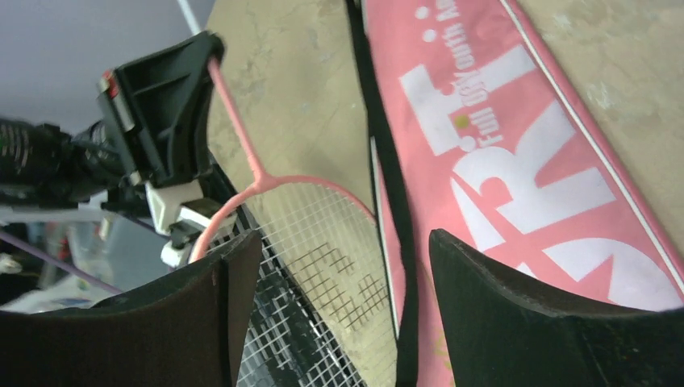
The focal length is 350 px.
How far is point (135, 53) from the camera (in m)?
0.646
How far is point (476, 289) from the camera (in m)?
0.094
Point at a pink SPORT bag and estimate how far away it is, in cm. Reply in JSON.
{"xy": [497, 168], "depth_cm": 28.3}
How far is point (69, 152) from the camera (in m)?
0.303
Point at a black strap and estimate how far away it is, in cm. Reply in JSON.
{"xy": [378, 125], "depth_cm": 35.2}
